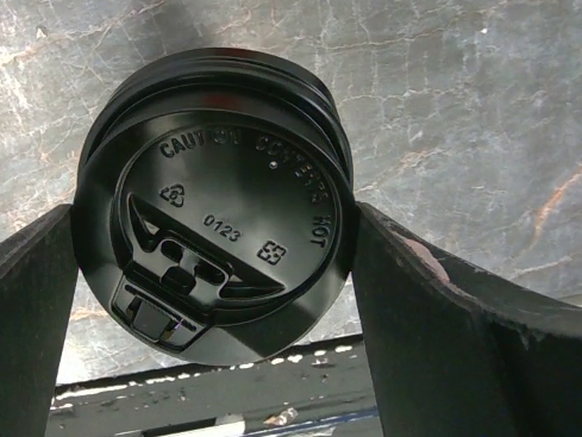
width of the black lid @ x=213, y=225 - 7.2 cm
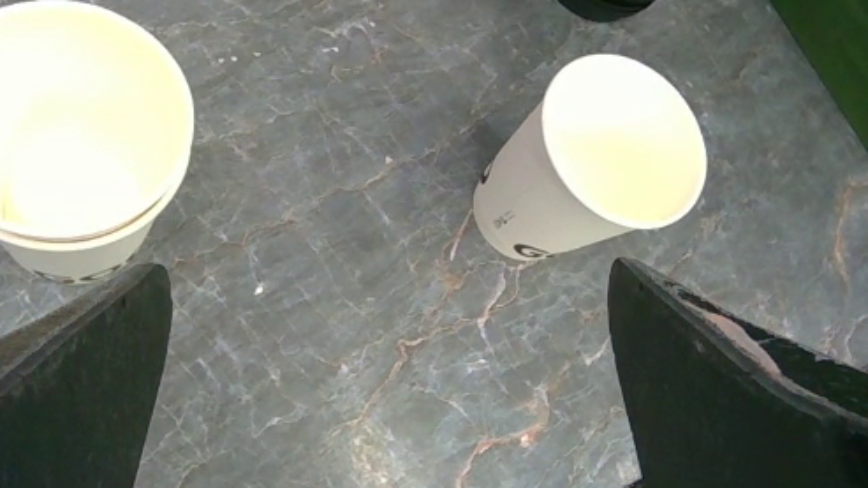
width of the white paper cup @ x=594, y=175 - 11.1 cm
